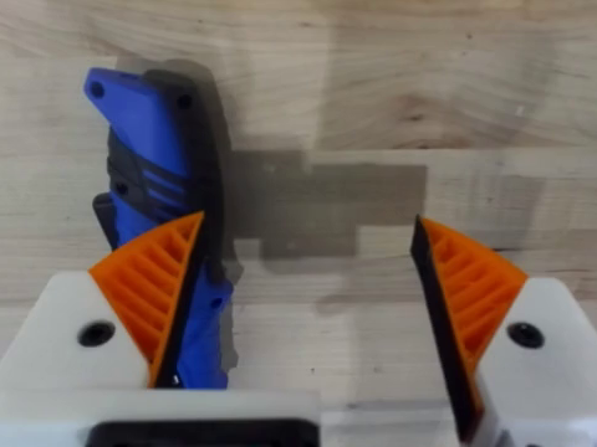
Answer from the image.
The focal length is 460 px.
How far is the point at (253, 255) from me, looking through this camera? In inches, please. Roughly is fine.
~10 inches
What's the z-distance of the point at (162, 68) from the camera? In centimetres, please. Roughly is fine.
~21 centimetres
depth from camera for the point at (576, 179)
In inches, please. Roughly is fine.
~9 inches
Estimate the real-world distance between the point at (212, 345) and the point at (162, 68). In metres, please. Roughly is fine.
~0.14 metres
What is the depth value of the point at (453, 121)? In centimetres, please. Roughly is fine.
~22 centimetres
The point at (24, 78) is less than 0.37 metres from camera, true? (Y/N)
Y
